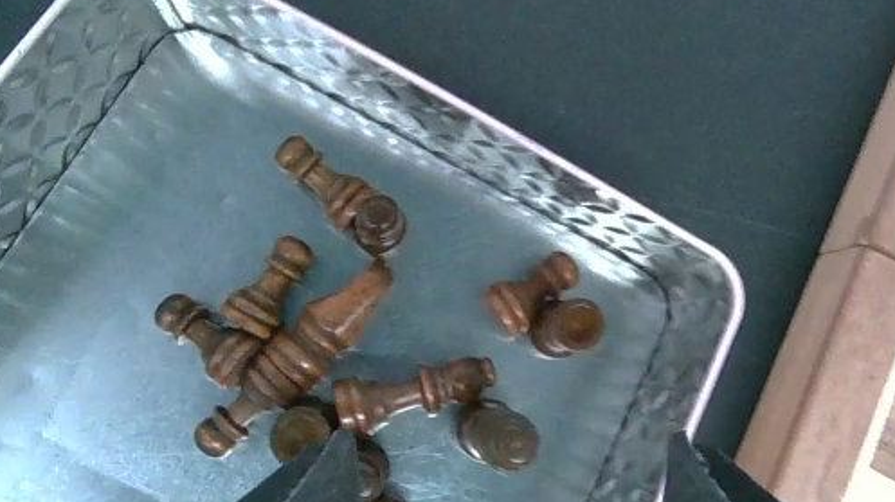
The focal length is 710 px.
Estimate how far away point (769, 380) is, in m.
0.216
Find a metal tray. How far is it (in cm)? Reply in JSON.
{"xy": [105, 177], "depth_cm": 19.1}
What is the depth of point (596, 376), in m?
0.207
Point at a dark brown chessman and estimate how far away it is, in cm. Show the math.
Pixel: (366, 402)
Edge pixels: (338, 409), (494, 382)
Size in pixels = sqrt((494 - 338)**2 + (409 - 382)**2) = 158 px
Actual size ~ 4.1 cm
Distance = focal length * actual size / size in pixels = 710 * 4.1 / 158 = 18.4 cm
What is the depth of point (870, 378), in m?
0.199
